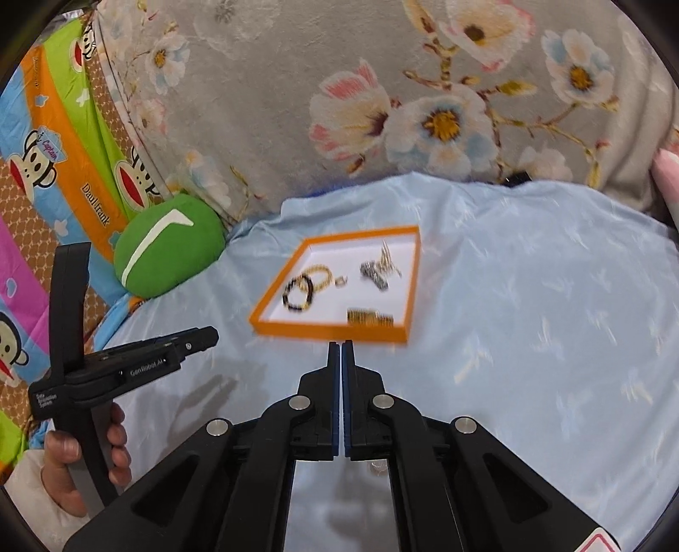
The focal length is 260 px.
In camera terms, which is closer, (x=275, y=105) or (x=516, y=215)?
(x=516, y=215)

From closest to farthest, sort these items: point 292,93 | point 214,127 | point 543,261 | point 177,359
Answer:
point 177,359 < point 543,261 < point 292,93 < point 214,127

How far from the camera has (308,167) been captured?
0.532 m

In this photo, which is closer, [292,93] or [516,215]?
[516,215]

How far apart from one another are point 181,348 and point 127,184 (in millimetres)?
755

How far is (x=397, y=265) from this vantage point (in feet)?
1.241

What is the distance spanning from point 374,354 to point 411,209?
27.4 centimetres

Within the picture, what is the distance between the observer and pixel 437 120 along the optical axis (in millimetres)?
374

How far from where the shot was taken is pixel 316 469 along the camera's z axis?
0.182 metres

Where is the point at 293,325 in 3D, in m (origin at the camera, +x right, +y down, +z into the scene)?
(-0.056, 0.047, 0.305)

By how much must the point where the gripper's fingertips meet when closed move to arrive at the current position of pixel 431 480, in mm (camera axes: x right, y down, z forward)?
(20, 8, -84)

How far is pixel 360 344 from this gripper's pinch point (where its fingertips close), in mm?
160

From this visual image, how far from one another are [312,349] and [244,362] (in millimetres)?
94

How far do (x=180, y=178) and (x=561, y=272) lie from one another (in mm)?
905

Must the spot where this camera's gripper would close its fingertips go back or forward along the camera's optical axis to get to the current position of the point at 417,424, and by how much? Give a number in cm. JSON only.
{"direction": "back", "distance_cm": 6.3}

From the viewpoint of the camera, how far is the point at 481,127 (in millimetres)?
361

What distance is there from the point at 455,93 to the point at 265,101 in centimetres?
36.0

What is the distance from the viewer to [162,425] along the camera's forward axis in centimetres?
24.9

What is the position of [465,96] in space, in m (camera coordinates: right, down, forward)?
(0.211, -0.320, 0.324)

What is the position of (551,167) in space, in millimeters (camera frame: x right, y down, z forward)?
(414, -232, 354)

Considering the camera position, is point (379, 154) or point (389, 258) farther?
point (379, 154)

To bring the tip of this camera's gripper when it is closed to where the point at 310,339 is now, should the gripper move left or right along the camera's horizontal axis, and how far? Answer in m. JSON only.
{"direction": "left", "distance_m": 0.038}

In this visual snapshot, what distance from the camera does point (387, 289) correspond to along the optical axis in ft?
1.134

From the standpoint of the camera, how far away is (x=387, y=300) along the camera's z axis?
1.085 feet

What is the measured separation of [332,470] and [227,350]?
22.9 centimetres

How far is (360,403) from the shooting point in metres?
0.080

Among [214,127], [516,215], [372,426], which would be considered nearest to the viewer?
[372,426]
